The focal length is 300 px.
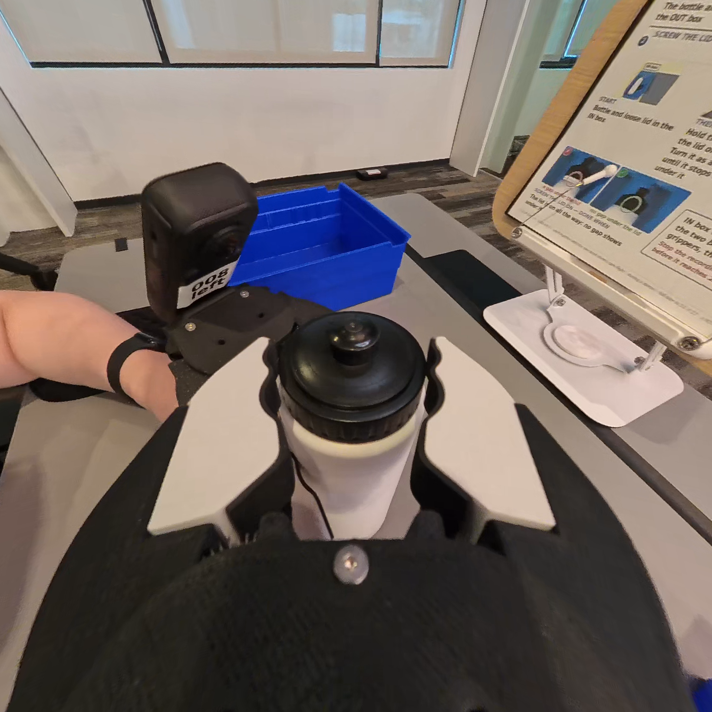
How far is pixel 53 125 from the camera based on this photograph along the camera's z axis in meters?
1.86

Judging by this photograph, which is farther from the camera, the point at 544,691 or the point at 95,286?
the point at 95,286

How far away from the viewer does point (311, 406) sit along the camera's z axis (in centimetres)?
11.7

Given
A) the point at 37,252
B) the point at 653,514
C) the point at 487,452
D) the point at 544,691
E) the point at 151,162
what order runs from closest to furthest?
the point at 544,691 → the point at 487,452 → the point at 653,514 → the point at 37,252 → the point at 151,162

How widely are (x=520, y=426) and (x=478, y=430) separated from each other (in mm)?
12

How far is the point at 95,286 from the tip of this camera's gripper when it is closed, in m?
0.55

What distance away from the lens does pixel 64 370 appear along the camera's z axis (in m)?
0.30

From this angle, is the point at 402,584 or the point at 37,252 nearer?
the point at 402,584

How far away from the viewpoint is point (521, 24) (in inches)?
88.60

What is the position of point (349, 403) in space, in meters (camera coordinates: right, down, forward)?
(-0.002, 0.018, 0.114)

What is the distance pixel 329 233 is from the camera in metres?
0.57

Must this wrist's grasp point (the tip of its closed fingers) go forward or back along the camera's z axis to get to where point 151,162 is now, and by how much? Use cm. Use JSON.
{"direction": "forward", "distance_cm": 203.6}

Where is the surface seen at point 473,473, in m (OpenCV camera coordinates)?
(0.028, 0.027, 0.070)

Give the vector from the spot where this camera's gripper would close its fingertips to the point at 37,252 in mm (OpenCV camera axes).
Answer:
(-1934, -621, 1669)

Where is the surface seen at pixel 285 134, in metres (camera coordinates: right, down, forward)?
(-0.572, -1.803, 2.431)

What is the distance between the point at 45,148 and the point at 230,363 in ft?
9.73

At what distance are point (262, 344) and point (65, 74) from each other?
2857 mm

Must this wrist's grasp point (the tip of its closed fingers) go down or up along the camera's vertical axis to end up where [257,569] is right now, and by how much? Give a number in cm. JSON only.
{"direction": "down", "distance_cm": 4.2}

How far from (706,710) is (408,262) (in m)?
0.56

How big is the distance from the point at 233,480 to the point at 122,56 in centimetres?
291.9

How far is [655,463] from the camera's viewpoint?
0.32m

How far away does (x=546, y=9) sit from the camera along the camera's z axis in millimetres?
2334

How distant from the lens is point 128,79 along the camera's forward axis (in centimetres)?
187.3

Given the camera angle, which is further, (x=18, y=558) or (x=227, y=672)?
(x=18, y=558)

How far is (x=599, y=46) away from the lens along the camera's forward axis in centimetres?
29.2

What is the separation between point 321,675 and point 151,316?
18.95 inches

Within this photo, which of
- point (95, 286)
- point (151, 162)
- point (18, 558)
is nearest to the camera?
point (18, 558)
